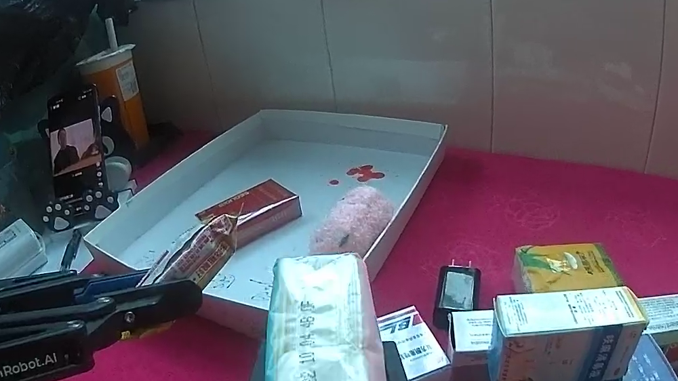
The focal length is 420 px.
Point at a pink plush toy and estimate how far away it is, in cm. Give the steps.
Position in the image: (361, 214)
Edge pixels: (331, 210), (372, 244)
Apparent size = √((372 - 331)² + (244 - 210)²) = 53 px
Actual size ≈ 3.9 cm
Depth = focal length · actual size / apparent size = 420 · 3.9 / 53 = 30.9 cm
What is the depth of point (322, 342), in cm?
9.1
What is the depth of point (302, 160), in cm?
49.0
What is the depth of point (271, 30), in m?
0.486
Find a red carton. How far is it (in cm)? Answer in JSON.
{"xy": [266, 205], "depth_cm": 37.0}
